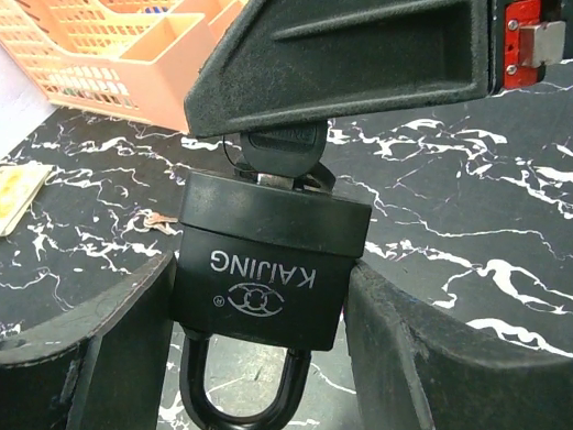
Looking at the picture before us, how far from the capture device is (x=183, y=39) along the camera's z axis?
1.351ft

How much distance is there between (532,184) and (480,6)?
0.23 meters

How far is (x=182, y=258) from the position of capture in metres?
0.13

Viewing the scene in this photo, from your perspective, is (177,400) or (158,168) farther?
(158,168)

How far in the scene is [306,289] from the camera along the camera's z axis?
0.13 metres

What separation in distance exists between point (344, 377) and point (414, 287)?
0.07 metres

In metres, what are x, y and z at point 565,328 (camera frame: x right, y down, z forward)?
(0.150, 0.061, 0.237)

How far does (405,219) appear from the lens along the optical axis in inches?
12.27

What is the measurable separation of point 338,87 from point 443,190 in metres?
0.22

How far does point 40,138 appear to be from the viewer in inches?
22.18

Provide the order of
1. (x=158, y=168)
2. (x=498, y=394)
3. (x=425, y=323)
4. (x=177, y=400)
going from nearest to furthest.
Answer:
(x=498, y=394), (x=425, y=323), (x=177, y=400), (x=158, y=168)

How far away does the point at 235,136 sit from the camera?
0.43 m

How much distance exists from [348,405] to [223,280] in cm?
15.6

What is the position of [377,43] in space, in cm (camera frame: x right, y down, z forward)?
(2.4, -4.6, 11.6)

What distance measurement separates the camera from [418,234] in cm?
30.0

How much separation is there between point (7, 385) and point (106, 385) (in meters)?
0.03

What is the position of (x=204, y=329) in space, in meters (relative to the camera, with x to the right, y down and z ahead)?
(-0.025, 0.034, 0.128)

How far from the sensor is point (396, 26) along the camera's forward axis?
11.4cm

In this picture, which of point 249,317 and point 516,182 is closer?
point 249,317

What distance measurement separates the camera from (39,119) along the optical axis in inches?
23.61

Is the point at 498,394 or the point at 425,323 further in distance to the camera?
the point at 425,323

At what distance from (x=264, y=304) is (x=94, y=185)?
1.273 ft

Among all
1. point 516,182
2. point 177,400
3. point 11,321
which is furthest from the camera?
point 11,321
